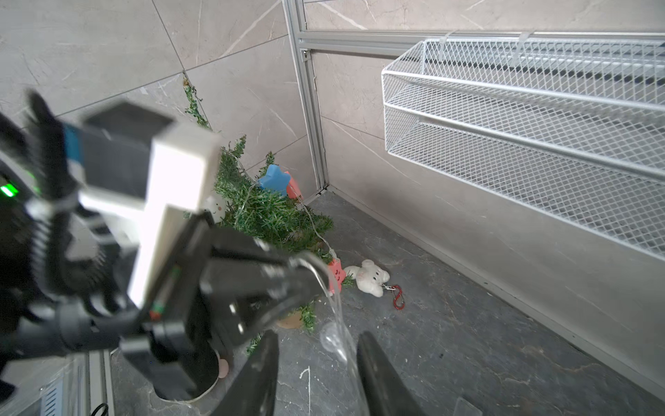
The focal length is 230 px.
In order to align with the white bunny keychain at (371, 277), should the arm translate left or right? right
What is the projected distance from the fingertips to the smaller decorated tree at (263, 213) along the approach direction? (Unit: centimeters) approximately 22.5 cm
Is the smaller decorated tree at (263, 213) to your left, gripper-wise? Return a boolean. true
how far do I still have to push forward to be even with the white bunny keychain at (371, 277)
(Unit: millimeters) approximately 335 mm
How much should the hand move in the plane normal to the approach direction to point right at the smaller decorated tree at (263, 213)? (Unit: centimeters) left: 8.3 cm; down: 6.3 cm
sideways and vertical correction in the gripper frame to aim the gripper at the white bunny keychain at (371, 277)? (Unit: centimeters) right: 10.8 cm; down: 27.0 cm
